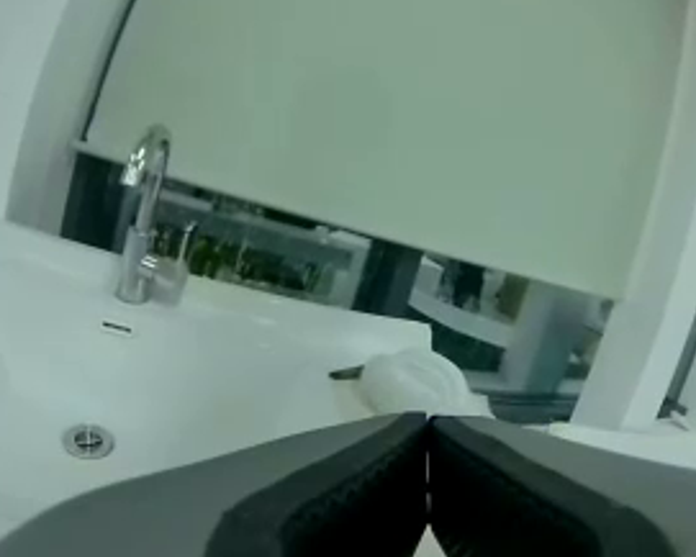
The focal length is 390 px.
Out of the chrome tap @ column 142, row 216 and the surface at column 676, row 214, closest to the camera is the chrome tap @ column 142, row 216.
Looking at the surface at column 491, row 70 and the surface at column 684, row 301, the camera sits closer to the surface at column 491, row 70.
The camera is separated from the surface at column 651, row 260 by 1013 millimetres.
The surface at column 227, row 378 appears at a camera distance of 492 millimetres.
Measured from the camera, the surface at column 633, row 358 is 1039 millimetres away.
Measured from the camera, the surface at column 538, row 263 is 977 millimetres away.
